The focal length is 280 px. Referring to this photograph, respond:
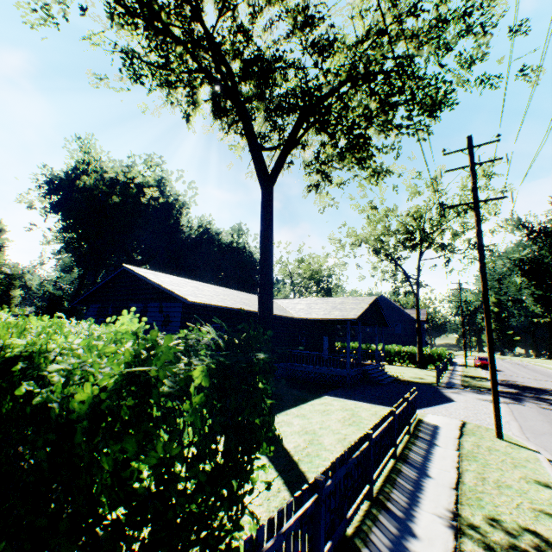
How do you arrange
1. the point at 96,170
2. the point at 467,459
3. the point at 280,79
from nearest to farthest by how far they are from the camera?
the point at 467,459, the point at 280,79, the point at 96,170

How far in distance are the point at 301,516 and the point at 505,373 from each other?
4246 cm

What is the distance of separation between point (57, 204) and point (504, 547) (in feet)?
174

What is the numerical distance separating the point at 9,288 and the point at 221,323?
86.0 m

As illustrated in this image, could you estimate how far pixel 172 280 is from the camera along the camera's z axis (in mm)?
16812

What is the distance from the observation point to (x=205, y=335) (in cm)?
403

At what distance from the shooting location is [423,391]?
725 inches

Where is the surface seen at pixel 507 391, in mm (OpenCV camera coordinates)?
(16978, 8442, 20234)

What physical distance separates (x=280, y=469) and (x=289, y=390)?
979cm

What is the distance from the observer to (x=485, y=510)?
5359 mm

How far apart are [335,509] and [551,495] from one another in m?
5.47

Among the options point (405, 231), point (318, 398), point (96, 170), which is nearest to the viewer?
point (318, 398)

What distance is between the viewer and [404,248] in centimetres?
3519

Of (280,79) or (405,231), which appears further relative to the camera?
(405,231)

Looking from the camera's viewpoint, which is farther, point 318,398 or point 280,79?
point 280,79

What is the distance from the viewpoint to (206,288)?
1878 centimetres

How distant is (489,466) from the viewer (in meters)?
7.32

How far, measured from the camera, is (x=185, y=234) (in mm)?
51781

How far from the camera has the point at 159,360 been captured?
2393 mm

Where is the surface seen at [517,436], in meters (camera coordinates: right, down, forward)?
(8.80, 5.87, 10.08)

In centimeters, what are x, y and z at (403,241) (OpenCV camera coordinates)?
(1511, -405, 3278)

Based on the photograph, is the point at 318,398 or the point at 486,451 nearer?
the point at 486,451

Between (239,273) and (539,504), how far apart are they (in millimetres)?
55371
